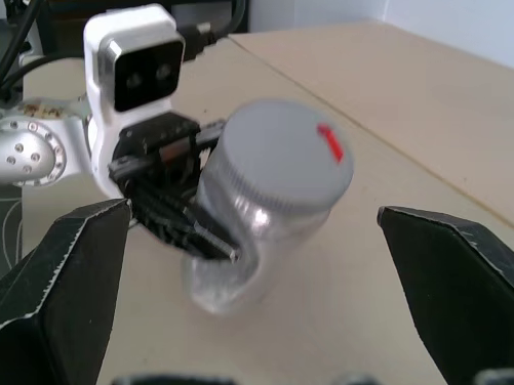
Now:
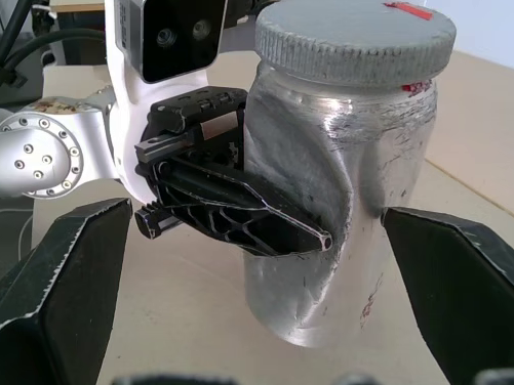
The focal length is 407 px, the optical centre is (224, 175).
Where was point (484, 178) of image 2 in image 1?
[429, 154]
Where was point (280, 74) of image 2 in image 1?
moved
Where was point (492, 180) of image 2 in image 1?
[436, 156]
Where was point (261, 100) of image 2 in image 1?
moved
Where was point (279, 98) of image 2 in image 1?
moved
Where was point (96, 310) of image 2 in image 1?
on the gripper
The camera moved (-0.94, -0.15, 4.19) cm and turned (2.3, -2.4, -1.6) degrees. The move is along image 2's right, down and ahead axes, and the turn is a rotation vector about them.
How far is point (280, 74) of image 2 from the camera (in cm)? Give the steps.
Same point in image 1: it moved, so can't triangulate
Estimated depth ≈ 10.5 cm
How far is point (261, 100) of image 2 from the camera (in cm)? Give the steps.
Same point in image 1: it moved, so can't triangulate
Estimated depth ≈ 11.6 cm
